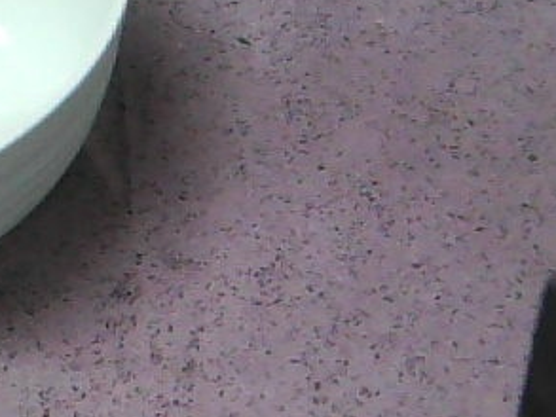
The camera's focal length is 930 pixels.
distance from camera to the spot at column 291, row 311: 32.2 centimeters
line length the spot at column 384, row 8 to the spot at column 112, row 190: 15.6 centimeters
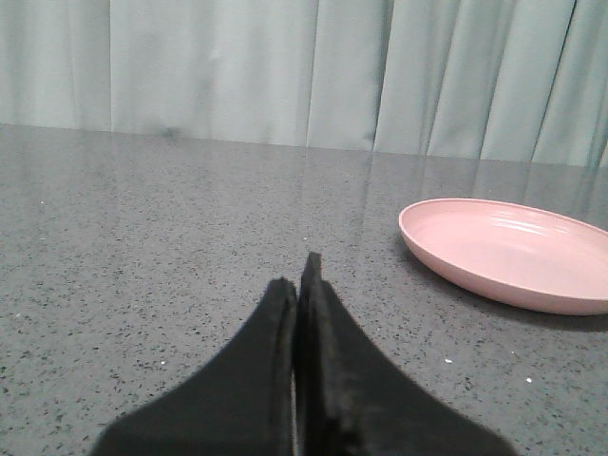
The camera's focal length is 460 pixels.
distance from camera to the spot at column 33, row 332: 26.6 centimeters
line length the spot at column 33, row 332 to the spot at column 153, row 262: 10.4 centimeters
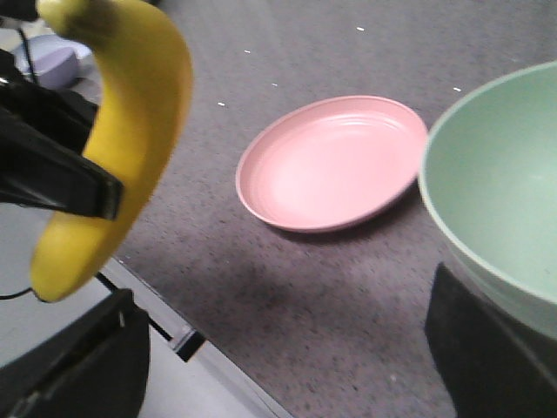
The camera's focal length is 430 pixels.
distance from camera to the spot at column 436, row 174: 28.4 centimeters
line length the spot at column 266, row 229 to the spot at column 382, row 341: 16.2 centimeters
